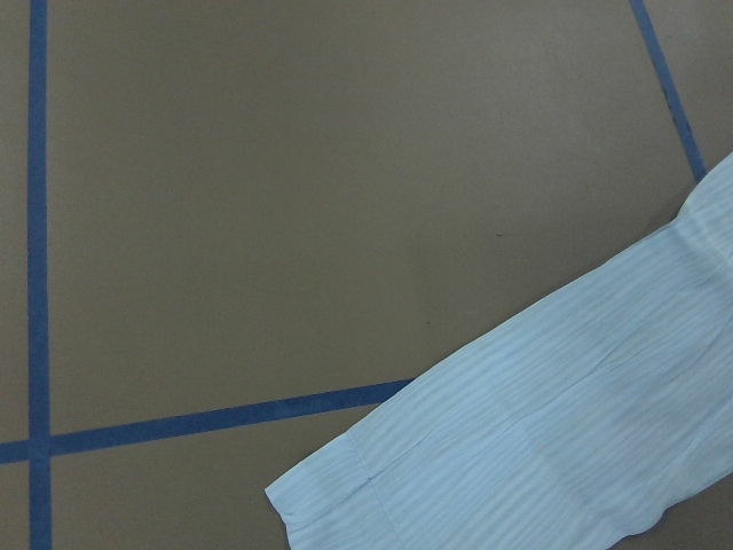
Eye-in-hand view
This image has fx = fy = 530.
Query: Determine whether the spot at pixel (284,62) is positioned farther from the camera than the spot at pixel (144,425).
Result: Yes.
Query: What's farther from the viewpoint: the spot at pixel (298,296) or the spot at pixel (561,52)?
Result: The spot at pixel (561,52).
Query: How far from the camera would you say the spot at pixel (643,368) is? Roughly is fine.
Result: Approximately 302 mm.
